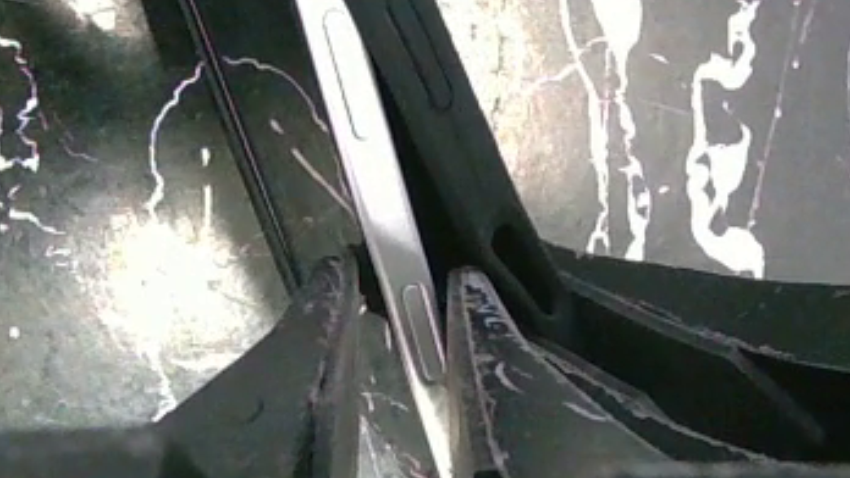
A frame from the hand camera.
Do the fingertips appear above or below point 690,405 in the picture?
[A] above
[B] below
[A] above
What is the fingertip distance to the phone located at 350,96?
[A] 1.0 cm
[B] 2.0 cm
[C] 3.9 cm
[C] 3.9 cm
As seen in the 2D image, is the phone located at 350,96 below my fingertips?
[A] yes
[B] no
[B] no
